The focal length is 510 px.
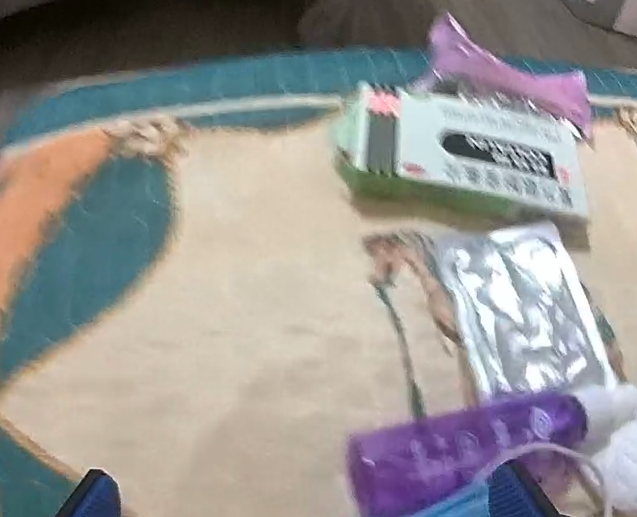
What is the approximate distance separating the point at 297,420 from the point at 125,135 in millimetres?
185

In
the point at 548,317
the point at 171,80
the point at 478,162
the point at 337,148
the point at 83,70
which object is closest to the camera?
the point at 548,317

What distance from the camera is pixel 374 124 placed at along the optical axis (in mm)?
256

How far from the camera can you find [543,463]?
156mm

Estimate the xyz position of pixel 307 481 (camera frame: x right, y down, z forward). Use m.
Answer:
(-0.004, 0.082, 0.175)

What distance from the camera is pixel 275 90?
0.291m

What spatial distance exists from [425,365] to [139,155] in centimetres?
18.4

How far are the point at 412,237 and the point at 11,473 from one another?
210mm

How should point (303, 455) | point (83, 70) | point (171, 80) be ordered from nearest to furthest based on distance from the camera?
point (303, 455), point (171, 80), point (83, 70)

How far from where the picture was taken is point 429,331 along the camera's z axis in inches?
8.40

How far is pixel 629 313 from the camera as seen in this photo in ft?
0.734

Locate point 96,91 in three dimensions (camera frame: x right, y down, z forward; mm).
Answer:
(-140, -111, 293)

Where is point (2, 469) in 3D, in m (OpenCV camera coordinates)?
(-0.132, 0.082, 0.167)

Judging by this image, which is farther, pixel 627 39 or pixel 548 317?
pixel 627 39

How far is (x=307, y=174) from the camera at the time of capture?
0.860ft

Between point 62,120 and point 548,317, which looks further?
point 62,120

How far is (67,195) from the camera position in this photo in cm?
24.8

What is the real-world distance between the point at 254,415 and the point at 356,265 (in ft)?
0.273

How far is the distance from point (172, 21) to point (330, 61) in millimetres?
632

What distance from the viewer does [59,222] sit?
239 mm

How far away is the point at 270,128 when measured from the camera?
277 millimetres

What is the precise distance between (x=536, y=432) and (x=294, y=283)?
120 millimetres

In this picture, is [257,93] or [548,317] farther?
[257,93]
